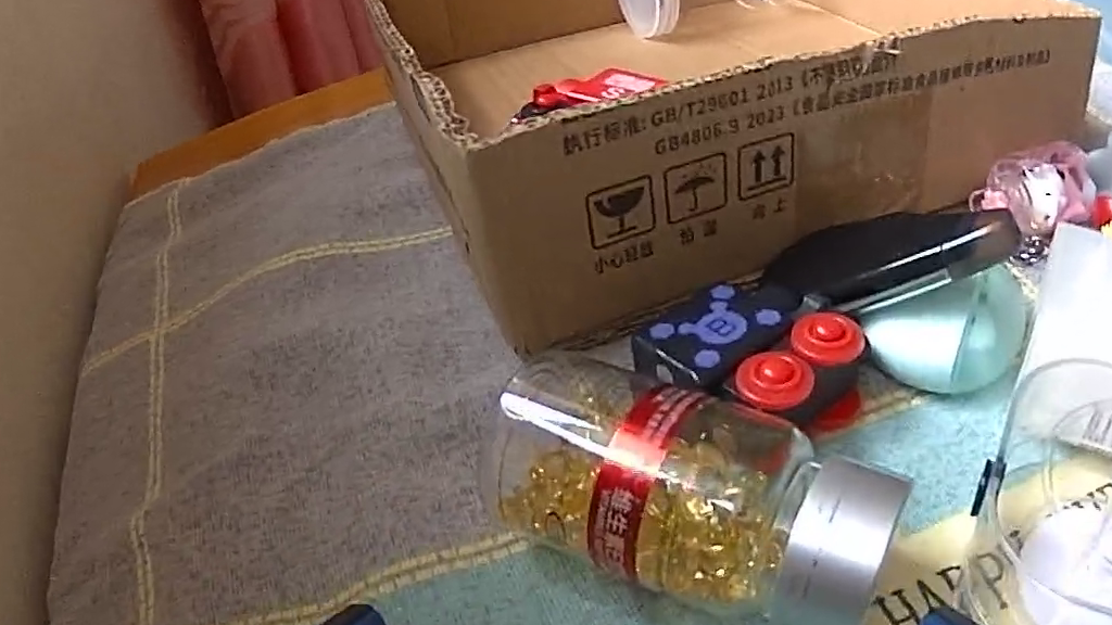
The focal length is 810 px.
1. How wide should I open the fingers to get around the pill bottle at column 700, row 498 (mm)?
approx. 43 millimetres
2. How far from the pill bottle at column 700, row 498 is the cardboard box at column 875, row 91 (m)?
approx. 0.150 metres
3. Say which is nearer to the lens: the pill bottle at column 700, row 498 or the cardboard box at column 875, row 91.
the pill bottle
